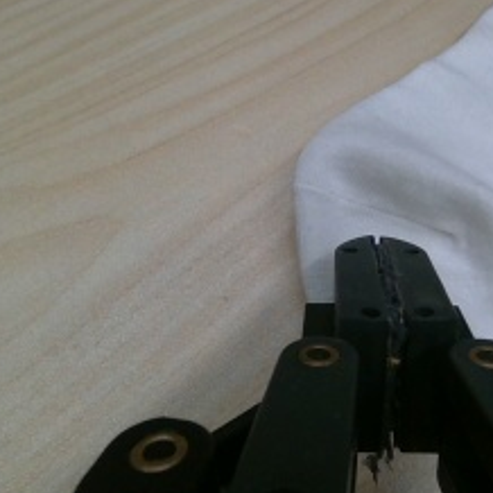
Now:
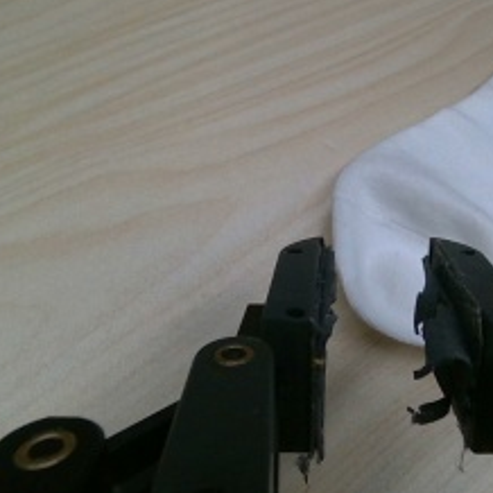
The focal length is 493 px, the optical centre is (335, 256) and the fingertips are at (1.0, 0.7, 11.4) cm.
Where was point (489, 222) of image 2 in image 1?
out of view
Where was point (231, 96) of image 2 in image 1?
[121, 81]
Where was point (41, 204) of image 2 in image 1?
out of view
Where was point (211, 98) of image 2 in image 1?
[95, 86]
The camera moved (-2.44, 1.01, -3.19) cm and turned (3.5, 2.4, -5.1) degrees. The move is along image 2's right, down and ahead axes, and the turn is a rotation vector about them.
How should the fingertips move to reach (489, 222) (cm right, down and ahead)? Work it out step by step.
Match in image 1: out of view, so can't triangulate
Depth ≈ 15.3 cm
Right of the camera = (x - centre x) · depth / focal length = (489 - 335) · 15.3 / 493 = 4.8 cm
Down from the camera = (y - centre y) · depth / focal length = (222 - 256) · 15.3 / 493 = -1.1 cm
Offset = (right, down, depth) - fingertips = (4.8, -1.1, 15.3) - (1.0, 0.7, 11.4) = (3.8, -1.8, 3.9) cm
Between the fingers? no
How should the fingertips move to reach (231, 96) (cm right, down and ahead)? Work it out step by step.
Match in image 1: (121, 81)
Lens distortion: small
With the camera's turn undone = (121, 81) rotated by (-3.5, -2.4, 5.1) degrees = (116, 92)
Parallax in x = 116 - 231 = -115 px
Pixels from centre = 116 - 335 = -219 px
Depth = (focal length · move right - pixels from centre · move ahead) / parallax = (493 · (-2.44) - (-219) · (-3.19)) / (-115) = (-1202.92 - 698.61) / (-115) = -1901.53 / (-115) = 16.5 cm
Right of the camera = (x - centre x) · depth / focal length = (231 - 335) · 16.5 / 493 = -3.5 cm
Down from the camera = (y - centre y) · depth / focal length = (96 - 256) · 16.5 / 493 = -5.4 cm
Offset = (right, down, depth) - fingertips = (-3.5, -5.4, 16.5) - (1.0, 0.7, 11.4) = (-4.5, -6.1, 5.1) cm
Between the fingers? no
